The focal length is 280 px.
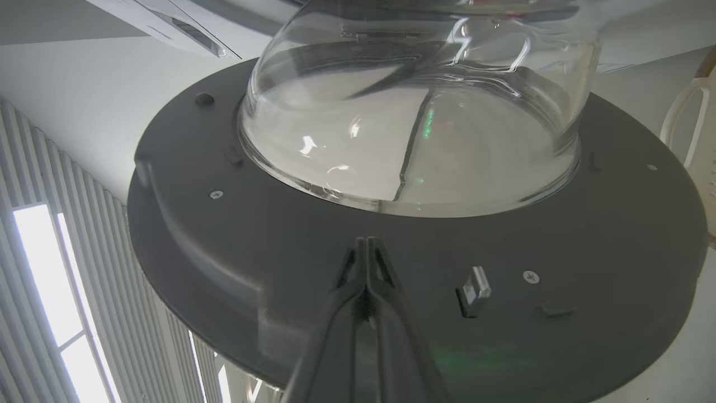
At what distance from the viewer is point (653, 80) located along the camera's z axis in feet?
1.58
